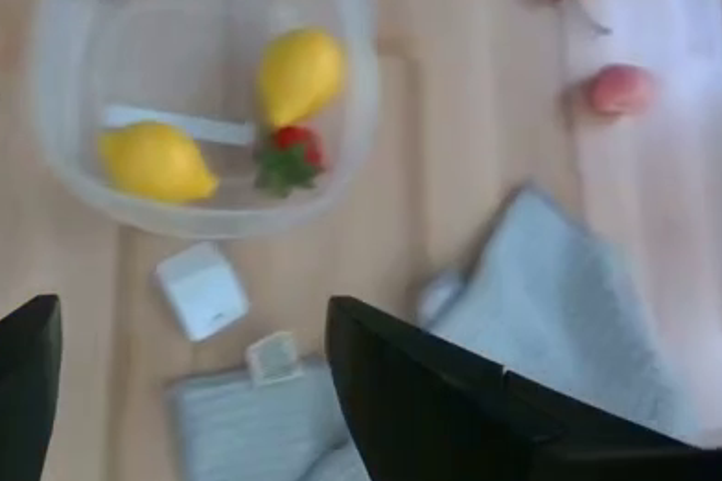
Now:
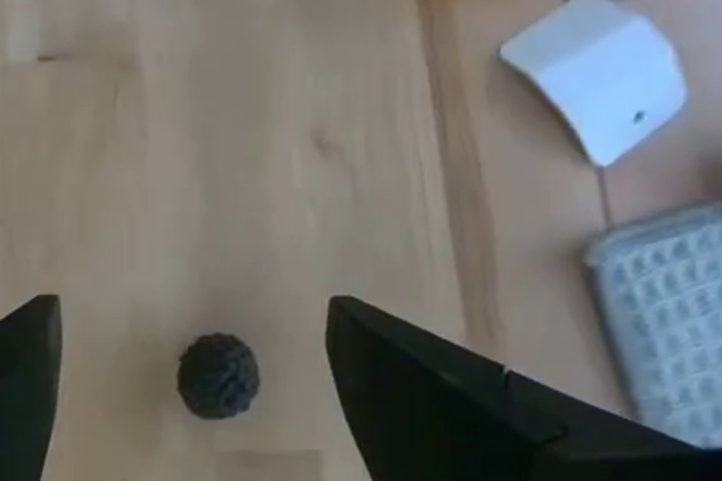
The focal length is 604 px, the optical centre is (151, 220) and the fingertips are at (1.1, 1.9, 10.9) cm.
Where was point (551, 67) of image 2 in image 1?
[177, 281]
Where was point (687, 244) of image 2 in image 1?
[230, 389]
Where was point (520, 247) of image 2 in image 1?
[144, 380]
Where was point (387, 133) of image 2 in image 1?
[86, 307]
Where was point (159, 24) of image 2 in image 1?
out of view
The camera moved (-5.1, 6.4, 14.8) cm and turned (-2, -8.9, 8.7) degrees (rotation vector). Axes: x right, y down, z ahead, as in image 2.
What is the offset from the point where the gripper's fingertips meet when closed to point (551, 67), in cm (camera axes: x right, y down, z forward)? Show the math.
Same point in image 1: (177, 281)
Lens distortion: small
Without the rotation = (177, 281) rotated by (2, 8.9, -8.7) degrees = (279, 249)
Parallax in x = 279 - 551 = -272 px
Pixels from centre = 279 - 151 = 128 px
Depth = (focal length * move right - pixels from centre * move ahead) / parallax = (604 * (-5.1) - 128 * 14.8) / (-272) = (-3080.4 - 1894.4) / (-272) = -4974.8 / (-272) = 18.3 cm
Right of the camera: about 12.3 cm
Down from the camera: about -4.7 cm
From the fingertips = (right, down, depth) - fingertips = (12.3, -4.7, 18.3) - (1.1, 1.9, 10.9) = (11.2, -6.6, 7.4) cm
If I closed now, would that point be between the fingertips? no
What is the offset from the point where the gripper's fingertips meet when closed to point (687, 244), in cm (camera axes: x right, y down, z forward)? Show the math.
Same point in image 1: (230, 389)
Lens distortion: small
Without the rotation = (230, 389) rotated by (2, 8.9, -8.7) degrees = (351, 351)
Parallax in x = 351 - 687 = -336 px
Pixels from centre = 351 - 151 = 200 px
Depth = (focal length * move right - pixels from centre * move ahead) / parallax = (604 * (-5.1) - 200 * 14.8) / (-336) = (-3080.4 - 2960) / (-336) = -6040.4 / (-336) = 18.0 cm
Right of the camera: about 16.2 cm
Down from the camera: about 0.7 cm
From the fingertips = (right, down, depth) - fingertips = (16.2, 0.7, 18.0) - (1.1, 1.9, 10.9) = (15.1, -1.2, 7.1) cm
If I closed now, would that point be between the fingertips? no
